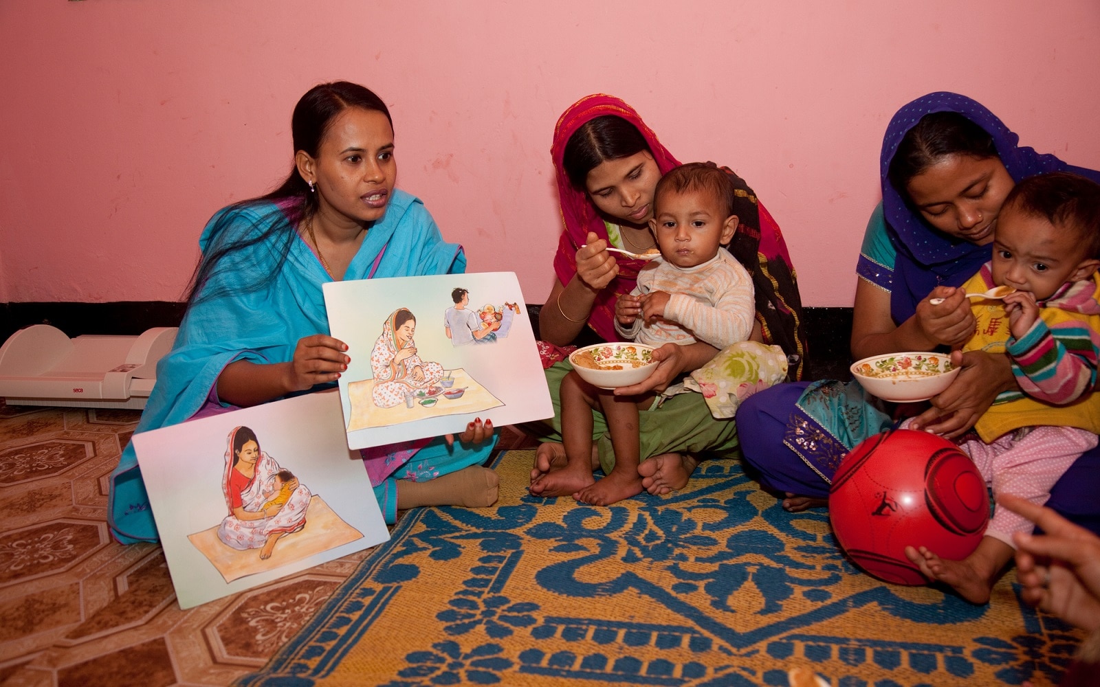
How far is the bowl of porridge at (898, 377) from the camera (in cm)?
178.8
